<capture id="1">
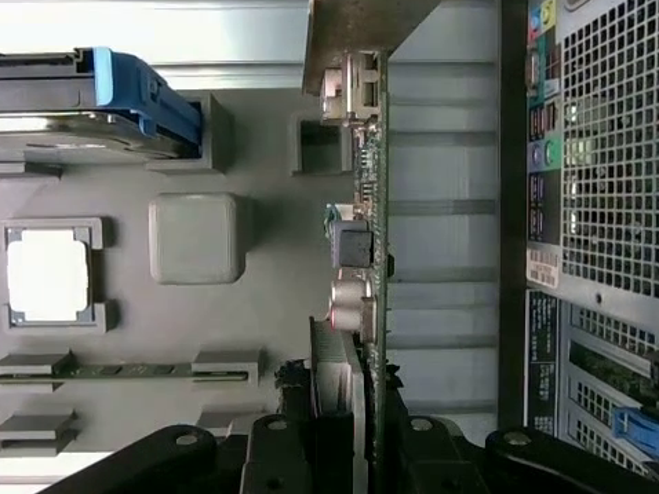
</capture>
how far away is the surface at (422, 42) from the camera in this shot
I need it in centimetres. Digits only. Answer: 31
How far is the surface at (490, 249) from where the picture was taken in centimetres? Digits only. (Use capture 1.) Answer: 32
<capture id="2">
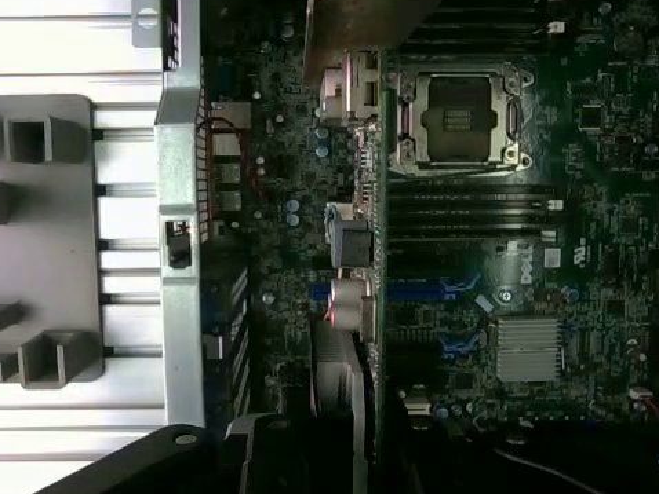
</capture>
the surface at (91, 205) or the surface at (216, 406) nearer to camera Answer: surface at (216, 406)
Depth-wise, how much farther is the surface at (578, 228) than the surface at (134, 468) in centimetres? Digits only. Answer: 29
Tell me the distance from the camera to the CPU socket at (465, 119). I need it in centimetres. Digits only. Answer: 36
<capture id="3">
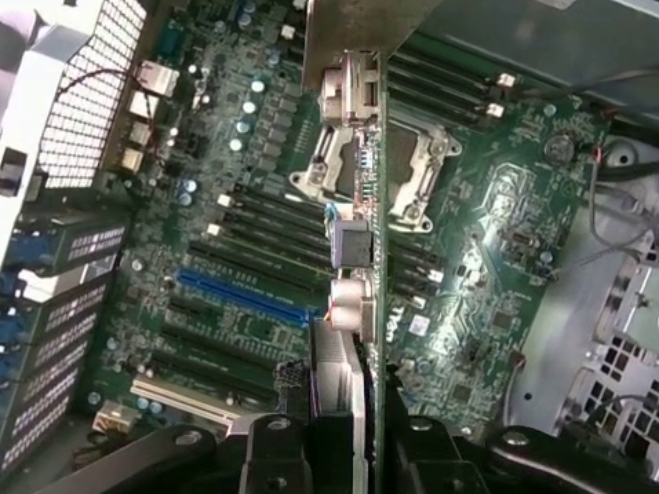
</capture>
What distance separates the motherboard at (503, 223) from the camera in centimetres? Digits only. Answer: 38
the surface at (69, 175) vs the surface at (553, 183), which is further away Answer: surface at (553, 183)
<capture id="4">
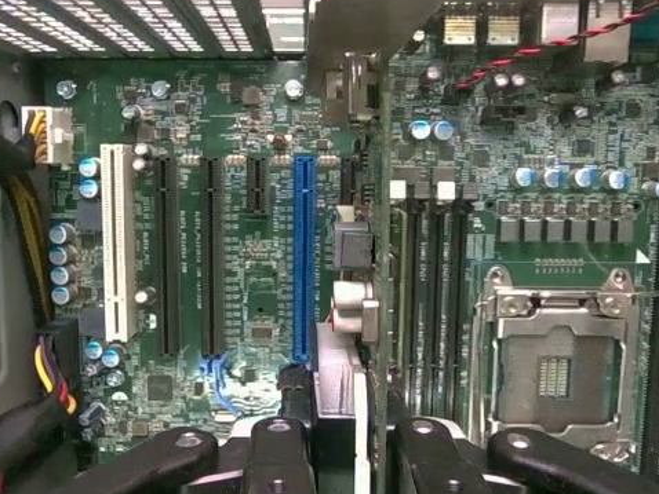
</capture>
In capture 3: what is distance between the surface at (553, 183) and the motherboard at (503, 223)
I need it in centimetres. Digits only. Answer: 4
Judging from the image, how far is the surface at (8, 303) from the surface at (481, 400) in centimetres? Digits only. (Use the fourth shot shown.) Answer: 21
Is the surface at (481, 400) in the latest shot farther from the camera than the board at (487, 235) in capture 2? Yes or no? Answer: no
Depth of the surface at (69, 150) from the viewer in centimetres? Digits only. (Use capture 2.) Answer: 36
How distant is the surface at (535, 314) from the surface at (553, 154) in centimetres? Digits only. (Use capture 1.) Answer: 9
